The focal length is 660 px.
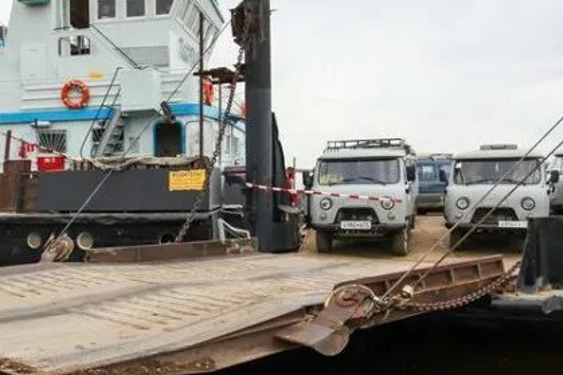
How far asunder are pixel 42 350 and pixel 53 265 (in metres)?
3.74

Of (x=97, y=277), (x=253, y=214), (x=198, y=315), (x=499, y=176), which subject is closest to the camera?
(x=198, y=315)

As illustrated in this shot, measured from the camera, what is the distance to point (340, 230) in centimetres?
1086

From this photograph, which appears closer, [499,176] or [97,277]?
[97,277]

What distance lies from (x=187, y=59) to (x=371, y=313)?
1080cm

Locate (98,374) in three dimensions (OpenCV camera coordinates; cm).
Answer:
(-105, 107, 367)

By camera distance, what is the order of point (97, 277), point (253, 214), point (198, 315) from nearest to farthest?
point (198, 315)
point (97, 277)
point (253, 214)

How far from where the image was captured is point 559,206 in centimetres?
1466

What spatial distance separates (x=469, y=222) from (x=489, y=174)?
1.20 metres

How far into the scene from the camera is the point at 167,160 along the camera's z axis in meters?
10.8

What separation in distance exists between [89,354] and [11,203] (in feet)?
26.5

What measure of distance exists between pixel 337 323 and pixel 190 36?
11.6 metres

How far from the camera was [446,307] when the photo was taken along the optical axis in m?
6.29

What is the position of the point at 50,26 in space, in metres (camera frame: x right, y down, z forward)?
(-5.12, -3.57, 14.22)

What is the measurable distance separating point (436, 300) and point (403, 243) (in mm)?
4710

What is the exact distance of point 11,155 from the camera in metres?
13.8

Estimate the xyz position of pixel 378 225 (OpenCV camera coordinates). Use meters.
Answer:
(1.48, 0.60, 10.76)

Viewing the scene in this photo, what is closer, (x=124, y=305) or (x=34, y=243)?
(x=124, y=305)

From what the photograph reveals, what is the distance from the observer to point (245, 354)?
4.47 metres

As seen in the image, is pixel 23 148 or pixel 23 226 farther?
pixel 23 148

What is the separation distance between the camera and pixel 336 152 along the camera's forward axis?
11822 mm

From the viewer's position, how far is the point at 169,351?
4.00 metres

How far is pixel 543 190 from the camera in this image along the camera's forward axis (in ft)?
37.3
